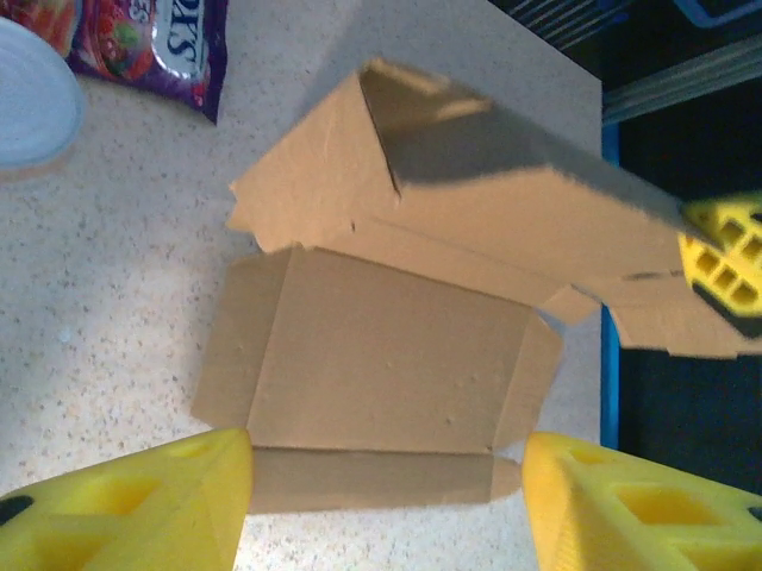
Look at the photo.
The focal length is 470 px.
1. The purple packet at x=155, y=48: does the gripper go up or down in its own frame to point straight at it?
up
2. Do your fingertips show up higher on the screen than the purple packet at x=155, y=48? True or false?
false
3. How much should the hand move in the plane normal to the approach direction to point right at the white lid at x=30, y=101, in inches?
7.2 in to the left, 2.0 in up
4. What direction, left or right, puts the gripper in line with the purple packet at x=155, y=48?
left
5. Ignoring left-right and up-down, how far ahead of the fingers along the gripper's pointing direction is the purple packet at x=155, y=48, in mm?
265 mm
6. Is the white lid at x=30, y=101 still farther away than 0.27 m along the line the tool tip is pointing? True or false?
false
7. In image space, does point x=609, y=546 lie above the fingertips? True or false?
false
